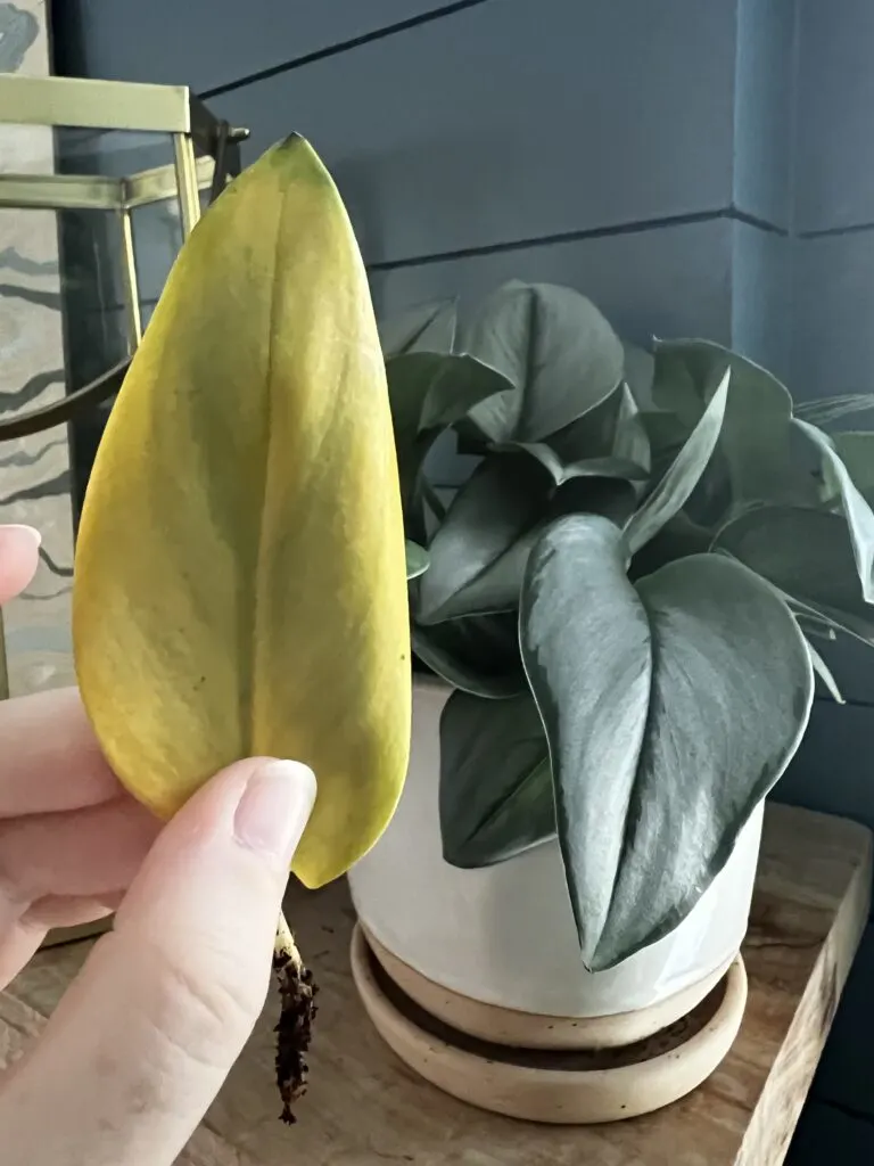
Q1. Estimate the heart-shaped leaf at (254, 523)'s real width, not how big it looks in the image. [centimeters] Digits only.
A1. 5.6

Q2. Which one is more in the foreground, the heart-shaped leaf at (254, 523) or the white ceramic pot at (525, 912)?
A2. heart-shaped leaf

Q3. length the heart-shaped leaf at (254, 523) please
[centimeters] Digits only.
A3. 13.0

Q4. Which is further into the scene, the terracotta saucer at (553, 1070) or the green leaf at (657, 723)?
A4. terracotta saucer

